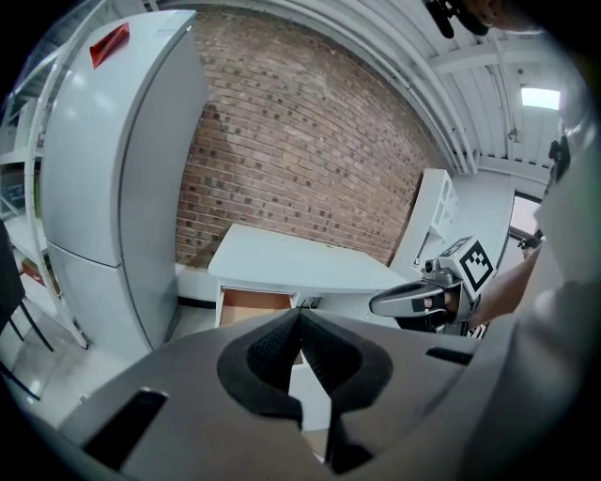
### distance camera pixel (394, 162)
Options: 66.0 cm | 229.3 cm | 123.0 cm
123.0 cm

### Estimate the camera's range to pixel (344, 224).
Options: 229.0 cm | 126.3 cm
126.3 cm

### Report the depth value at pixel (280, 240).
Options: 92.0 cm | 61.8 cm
92.0 cm

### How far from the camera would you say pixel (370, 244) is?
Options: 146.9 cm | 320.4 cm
146.9 cm

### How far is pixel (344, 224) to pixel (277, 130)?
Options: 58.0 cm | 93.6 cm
93.6 cm

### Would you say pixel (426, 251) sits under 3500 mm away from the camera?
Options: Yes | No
Yes

